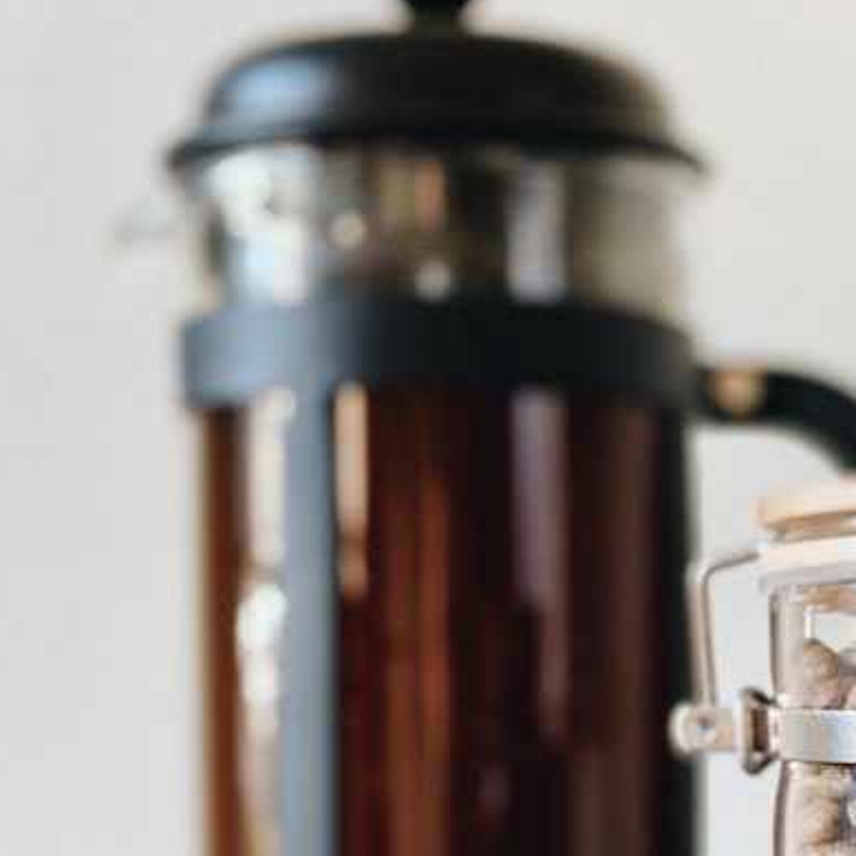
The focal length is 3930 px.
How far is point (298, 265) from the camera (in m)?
0.743
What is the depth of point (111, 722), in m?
0.915
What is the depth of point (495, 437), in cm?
73.3
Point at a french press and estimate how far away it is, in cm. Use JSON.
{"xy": [451, 601], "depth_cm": 73.3}
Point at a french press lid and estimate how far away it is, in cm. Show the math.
Location: (435, 78)
Edges: (219, 78), (660, 95)
Apparent size = √((660 − 219)² + (95 − 78)²) = 441 px
Physical size ≈ 8.2 cm
Distance = focal length × physical size ÷ apparent size = 3930 × 8.2 ÷ 441 = 73.1 cm
